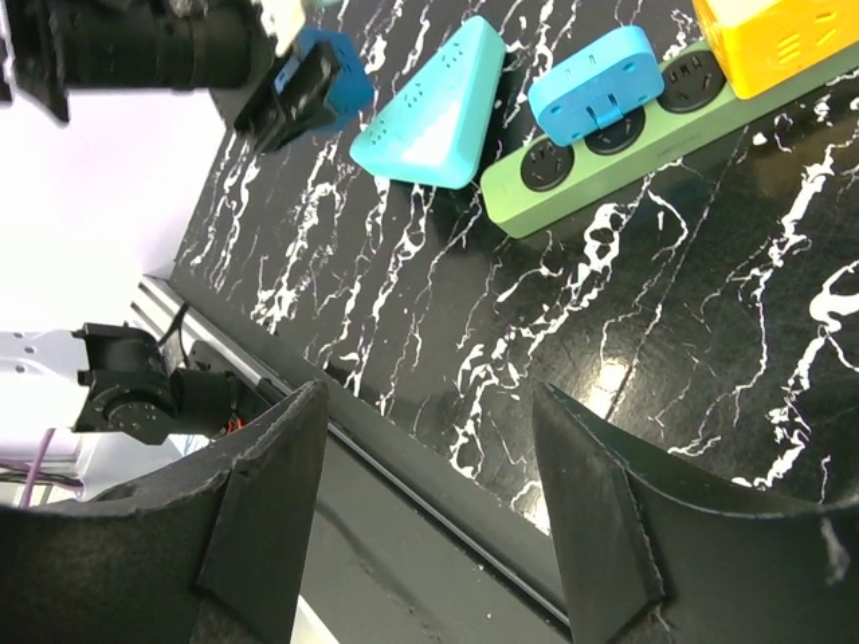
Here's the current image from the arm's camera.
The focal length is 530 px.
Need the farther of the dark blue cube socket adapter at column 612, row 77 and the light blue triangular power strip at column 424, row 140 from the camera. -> My answer is the light blue triangular power strip.
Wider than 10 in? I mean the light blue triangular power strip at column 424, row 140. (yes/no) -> no
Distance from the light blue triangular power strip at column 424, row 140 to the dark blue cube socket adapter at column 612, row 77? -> Around 154 mm, point to point.
